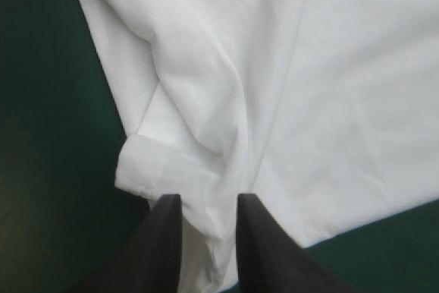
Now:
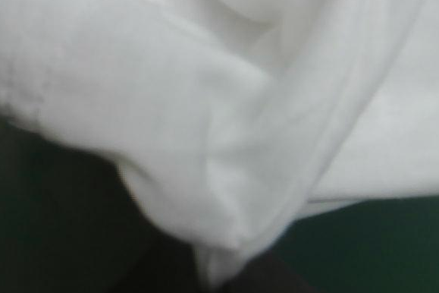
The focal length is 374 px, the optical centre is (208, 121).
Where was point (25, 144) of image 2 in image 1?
[122, 206]
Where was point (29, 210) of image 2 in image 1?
[116, 240]
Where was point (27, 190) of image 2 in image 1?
[118, 229]
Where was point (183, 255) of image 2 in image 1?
on the gripper
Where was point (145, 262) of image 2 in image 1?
on the gripper
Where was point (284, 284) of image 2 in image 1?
on the gripper
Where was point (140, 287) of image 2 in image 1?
on the gripper
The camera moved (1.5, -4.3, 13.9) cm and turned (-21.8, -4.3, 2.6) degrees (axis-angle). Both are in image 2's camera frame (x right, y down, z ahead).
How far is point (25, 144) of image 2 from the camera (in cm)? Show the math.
In image 1: (122, 206)
Lens distortion: small
Without the rotation = (122, 206) rotated by (21.8, 4.3, -2.6) degrees = (153, 65)
Disparity in x = 153 − 25 = 128 px
Pixels from centre = 153 − 208 = -55 px
Depth = (focal length × move right − pixels from centre × move ahead) ÷ disparity = (374 × 1.5 − (-55) × 13.9) ÷ 128 = (561 − (-764.5)) ÷ 128 = 1325.5 ÷ 128 = 10.4 cm
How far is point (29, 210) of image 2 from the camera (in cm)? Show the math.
In image 1: (116, 240)
Lens distortion: small
Without the rotation = (116, 240) rotated by (21.8, 4.3, -2.6) degrees = (151, 96)
Disparity in x = 151 − 29 = 122 px
Pixels from centre = 151 − 208 = -57 px
Depth = (focal length × move right − pixels from centre × move ahead) ÷ disparity = (374 × 1.5 − (-57) × 13.9) ÷ 122 = (561 − (-792.3)) ÷ 122 = 1353.3 ÷ 122 = 11.1 cm
